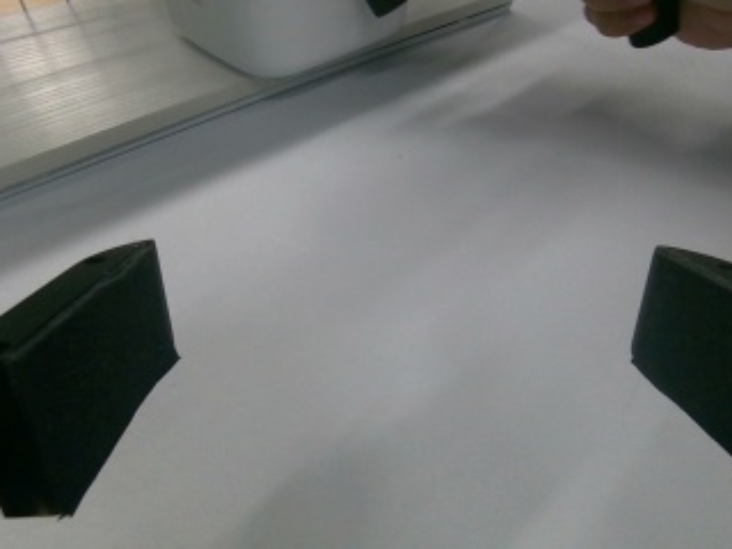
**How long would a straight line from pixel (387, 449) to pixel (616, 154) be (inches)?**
7.9 in

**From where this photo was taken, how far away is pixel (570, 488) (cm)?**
14.2 cm

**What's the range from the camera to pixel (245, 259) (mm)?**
196 mm

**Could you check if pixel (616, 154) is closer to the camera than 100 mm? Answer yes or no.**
no

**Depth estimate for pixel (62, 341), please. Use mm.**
63 mm

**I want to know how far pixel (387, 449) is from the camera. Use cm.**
14.8 cm

